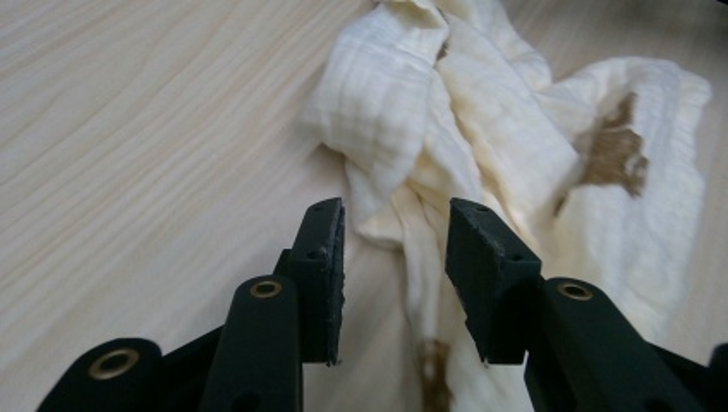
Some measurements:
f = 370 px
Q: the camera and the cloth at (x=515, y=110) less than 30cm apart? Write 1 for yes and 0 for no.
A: 1
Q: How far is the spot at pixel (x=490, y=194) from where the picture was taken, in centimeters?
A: roughly 14.2cm
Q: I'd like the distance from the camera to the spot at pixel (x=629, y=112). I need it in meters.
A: roughly 0.164m
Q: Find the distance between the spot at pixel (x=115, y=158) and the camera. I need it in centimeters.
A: roughly 15.8cm
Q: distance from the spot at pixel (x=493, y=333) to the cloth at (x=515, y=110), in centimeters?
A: roughly 10.2cm
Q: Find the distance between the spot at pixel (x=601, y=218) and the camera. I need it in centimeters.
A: roughly 12.4cm
